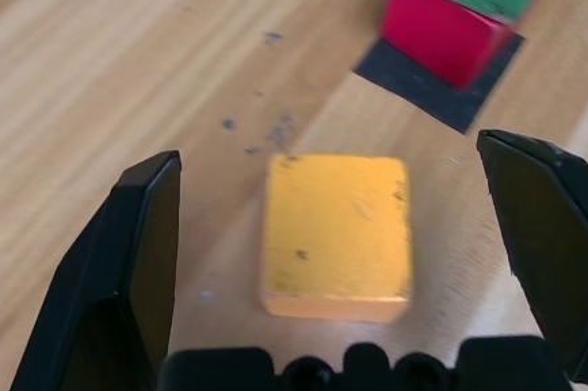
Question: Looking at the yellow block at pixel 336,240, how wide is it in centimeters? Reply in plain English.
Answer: My estimate is 3.7cm.

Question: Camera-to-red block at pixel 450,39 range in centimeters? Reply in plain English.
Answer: Somewhere near 18.3cm.

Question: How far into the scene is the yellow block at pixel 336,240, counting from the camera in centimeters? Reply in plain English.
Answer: Approximately 13.9cm.

